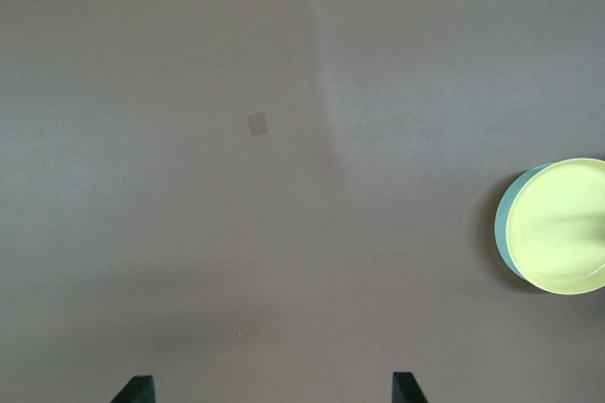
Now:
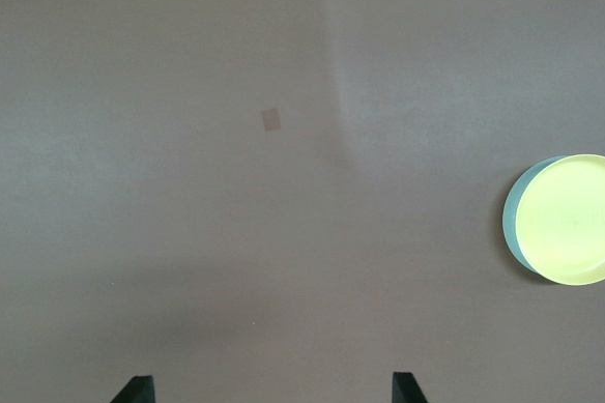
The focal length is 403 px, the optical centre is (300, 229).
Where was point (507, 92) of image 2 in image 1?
[498, 97]
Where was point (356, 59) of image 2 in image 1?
[345, 62]
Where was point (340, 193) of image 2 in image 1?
[328, 199]
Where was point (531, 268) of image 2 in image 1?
[523, 277]
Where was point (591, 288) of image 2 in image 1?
[584, 297]
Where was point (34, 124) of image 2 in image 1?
[11, 128]
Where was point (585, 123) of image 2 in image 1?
[578, 129]
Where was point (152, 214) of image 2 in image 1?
[135, 221]
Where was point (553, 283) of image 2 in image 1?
[545, 292]
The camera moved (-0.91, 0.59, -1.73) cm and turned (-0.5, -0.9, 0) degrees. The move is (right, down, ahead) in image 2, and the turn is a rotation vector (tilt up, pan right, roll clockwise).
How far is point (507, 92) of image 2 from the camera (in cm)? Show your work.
In image 1: (498, 97)
Lens distortion: small
Corrected for the turn = (498, 97) rotated by (0.5, 0.9, 0) degrees = (507, 92)
Disparity in x = 507 - 507 = 0 px, too small to triangulate
Estimated depth ~ 57.0 cm
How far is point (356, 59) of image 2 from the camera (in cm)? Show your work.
In image 1: (345, 62)
Lens distortion: small
Corrected for the turn = (345, 62) rotated by (0.5, 0.9, 0) degrees = (352, 58)
Disparity in x = 352 - 356 = -4 px, too small to triangulate
Estimated depth ~ 56.6 cm
